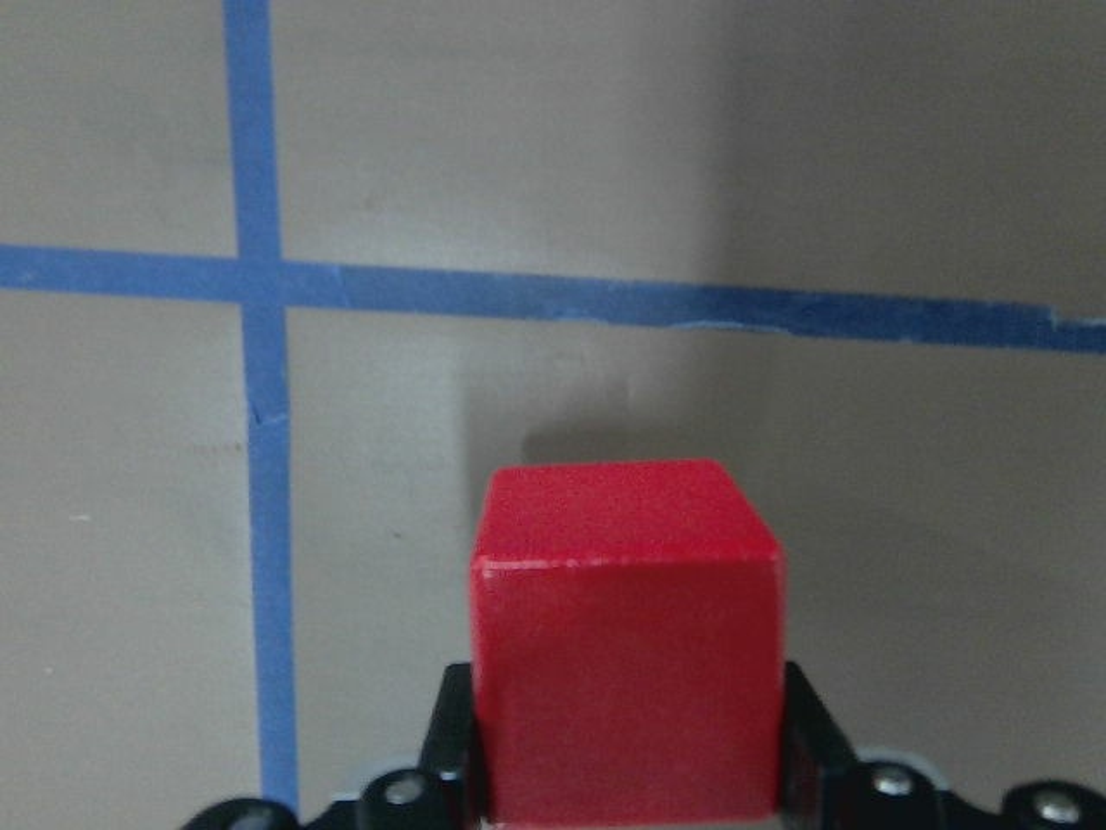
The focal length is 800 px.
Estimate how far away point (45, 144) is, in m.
0.18
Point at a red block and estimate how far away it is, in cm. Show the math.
Pixel: (628, 583)
Opposite edges: (474, 649), (781, 638)
Size in pixels = sqrt((781 - 474)**2 + (649 - 638)**2) = 307 px
Physical size ~ 5.0 cm
Distance from the camera = focal length * physical size / size in pixels = 800 * 5.0 / 307 = 13.0 cm
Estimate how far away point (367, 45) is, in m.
0.17
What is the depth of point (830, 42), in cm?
16.7
